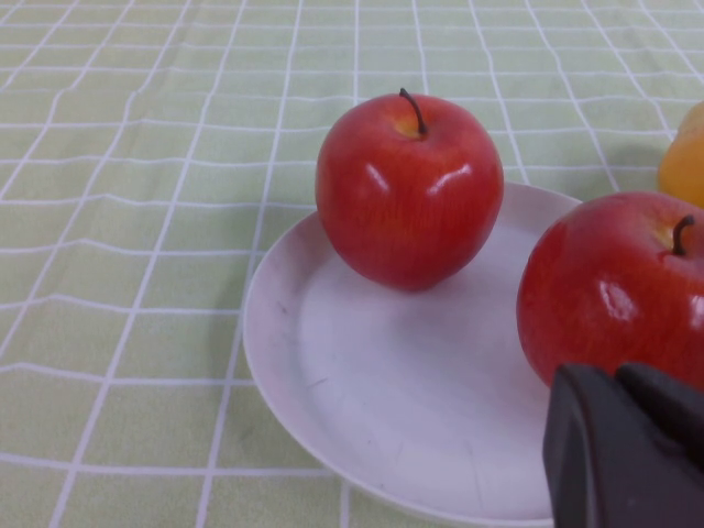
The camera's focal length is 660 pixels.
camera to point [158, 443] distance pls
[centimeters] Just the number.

24.8

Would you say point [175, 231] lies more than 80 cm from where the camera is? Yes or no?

No

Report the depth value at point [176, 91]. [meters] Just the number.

0.458

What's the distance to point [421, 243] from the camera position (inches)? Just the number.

10.3

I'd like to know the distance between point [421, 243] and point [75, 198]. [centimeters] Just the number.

20.7

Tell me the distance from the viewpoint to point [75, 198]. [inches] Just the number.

14.4

